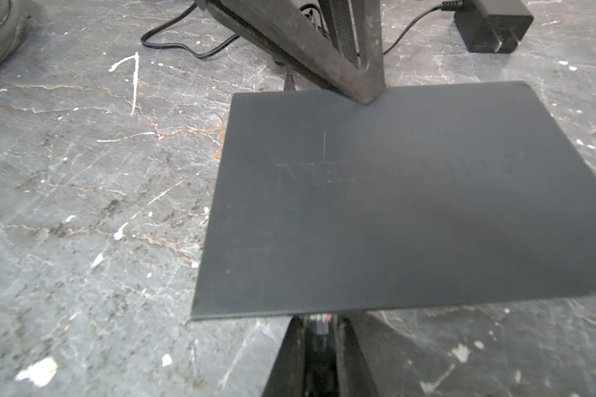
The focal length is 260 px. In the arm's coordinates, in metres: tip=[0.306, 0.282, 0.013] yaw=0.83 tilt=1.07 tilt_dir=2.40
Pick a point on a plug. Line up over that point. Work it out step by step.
Plug: pixel (493, 18)
Where the gripper would land: (320, 330)
Gap right in the image: about 0.121 m
Gap up in the image: about 0.177 m
Image right, in the arm's axes = (cos(yaw), sin(yaw)) = (cos(0.83), sin(0.83)) = (0.675, 0.738)
Image up, in the arm's axes = (-sin(yaw), cos(yaw)) = (-0.738, 0.675)
Move = gap right * image right + gap up * image up = 0.121 * (0.675, 0.738) + 0.177 * (-0.738, 0.675) = (-0.049, 0.209) m
Goal = tip + move = (0.306, 0.282) + (-0.049, 0.209) = (0.257, 0.491) m
Length of the move = sqrt((-0.049)^2 + 0.209^2) = 0.215 m
Already lined up (within 0.02 m)? 0.215 >= 0.02, so no
